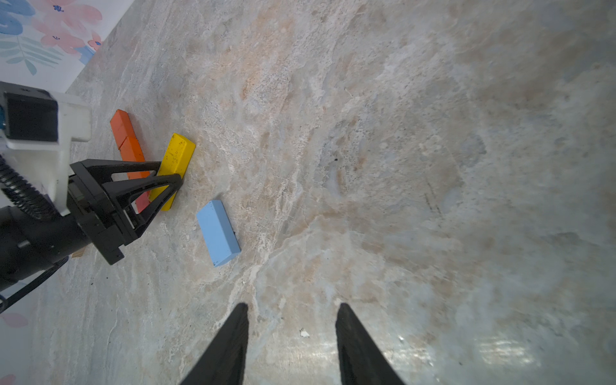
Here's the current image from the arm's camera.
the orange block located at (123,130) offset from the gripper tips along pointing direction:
11 in
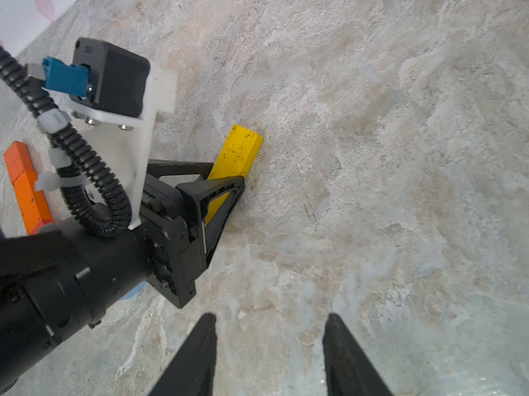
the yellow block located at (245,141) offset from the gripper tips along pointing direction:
7 in
